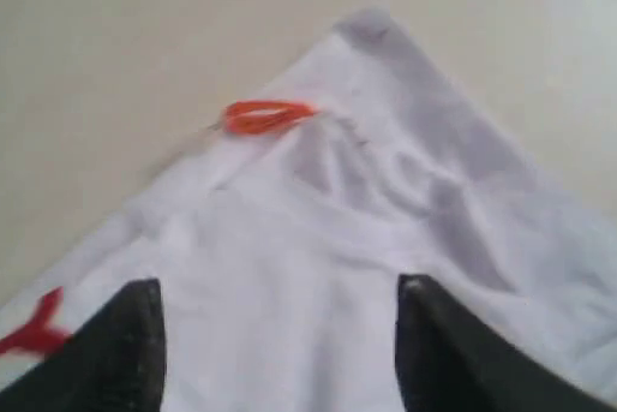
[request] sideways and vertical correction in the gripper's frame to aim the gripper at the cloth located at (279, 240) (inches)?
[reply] right by 0.1 / down by 2.7
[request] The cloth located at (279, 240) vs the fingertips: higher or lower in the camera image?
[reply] higher
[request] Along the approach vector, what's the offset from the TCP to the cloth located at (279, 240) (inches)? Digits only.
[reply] 6.4
